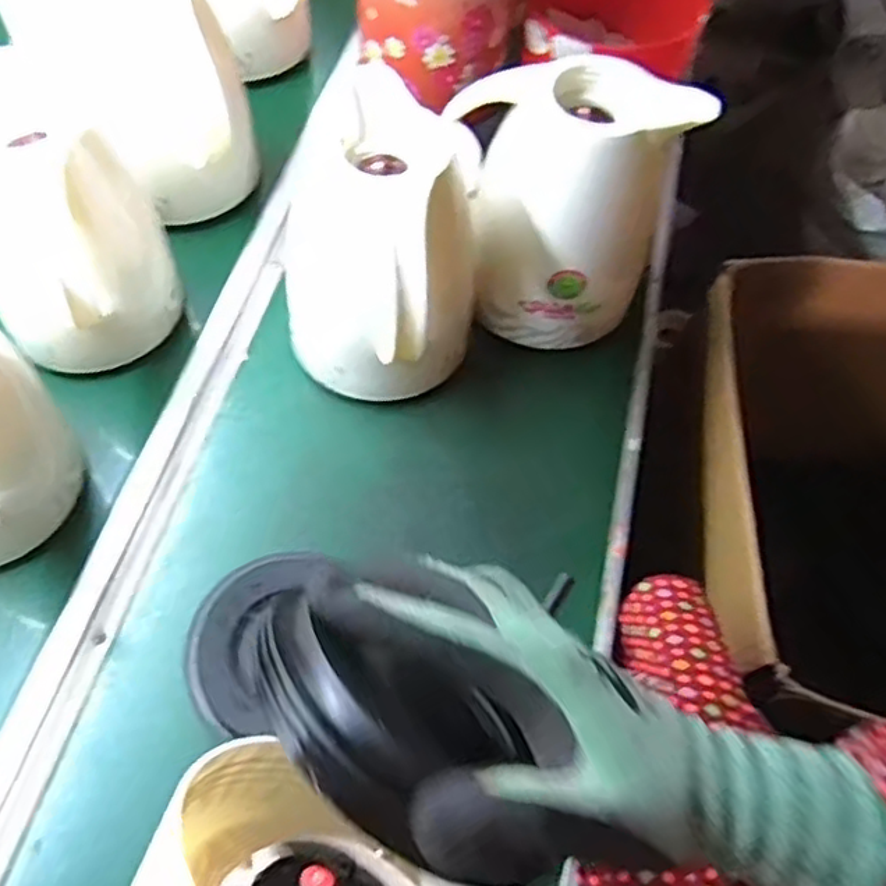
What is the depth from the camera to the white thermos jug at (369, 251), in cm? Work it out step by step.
Opposite edges: (384, 63), (369, 401)
Physical span across the line of sight ≈ 26.1 cm
Span in pixels = sqrt((384 - 369)^2 + (401 - 63)^2) = 338 px
Focal length ≈ 810 px
Distance from the camera = focal length * physical span / span in pixels = 810 * 26.1 / 338 = 62.5 cm
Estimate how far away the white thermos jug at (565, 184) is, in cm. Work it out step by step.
Opposite edges: (578, 54), (578, 348)
Physical span across the line of sight ≈ 23.8 cm
Span in pixels = 348 - 54 = 294 px
Distance from the camera = focal length * physical span / span in pixels = 810 * 23.8 / 294 = 65.6 cm
